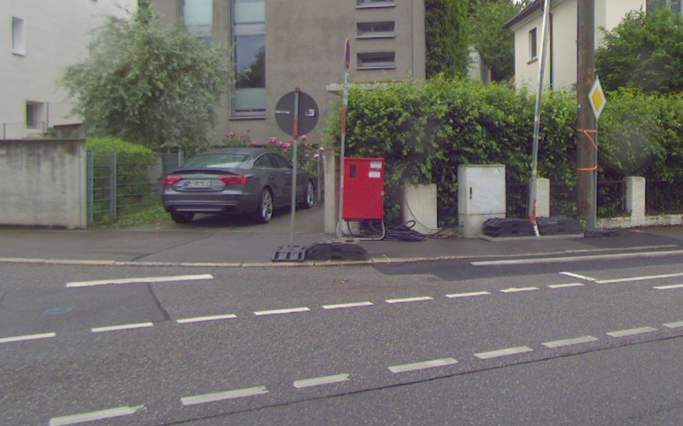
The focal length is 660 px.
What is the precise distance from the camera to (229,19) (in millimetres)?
19616

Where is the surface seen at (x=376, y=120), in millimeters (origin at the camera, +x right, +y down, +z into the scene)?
(616, -1522, 11291)

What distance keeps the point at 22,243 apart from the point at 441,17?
14431mm

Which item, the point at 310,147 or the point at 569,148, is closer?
the point at 569,148

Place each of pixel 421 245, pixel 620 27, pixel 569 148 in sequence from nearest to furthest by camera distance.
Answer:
pixel 421 245
pixel 569 148
pixel 620 27

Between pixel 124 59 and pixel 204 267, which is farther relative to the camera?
pixel 124 59

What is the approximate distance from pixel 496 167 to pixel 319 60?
8764mm

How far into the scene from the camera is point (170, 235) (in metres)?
10.9

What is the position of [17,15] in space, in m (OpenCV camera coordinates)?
(-11.27, -6.73, 24.45)

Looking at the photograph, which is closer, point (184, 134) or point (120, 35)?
point (120, 35)

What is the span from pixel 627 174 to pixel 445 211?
4.21m

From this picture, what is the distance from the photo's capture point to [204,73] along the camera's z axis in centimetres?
1567

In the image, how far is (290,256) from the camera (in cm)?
895

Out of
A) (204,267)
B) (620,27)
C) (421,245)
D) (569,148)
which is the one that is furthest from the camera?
(620,27)

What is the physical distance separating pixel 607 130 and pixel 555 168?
138 cm

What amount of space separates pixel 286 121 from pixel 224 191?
10.7ft

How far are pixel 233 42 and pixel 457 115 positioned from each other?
11056 millimetres

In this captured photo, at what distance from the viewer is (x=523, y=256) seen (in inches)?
361

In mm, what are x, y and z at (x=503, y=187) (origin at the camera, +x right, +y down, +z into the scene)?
(3017, -453, 12057)

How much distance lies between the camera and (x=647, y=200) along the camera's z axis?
13.4 m

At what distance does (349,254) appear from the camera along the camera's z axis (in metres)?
9.02

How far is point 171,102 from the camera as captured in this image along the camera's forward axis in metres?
15.1

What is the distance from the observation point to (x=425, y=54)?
801 inches
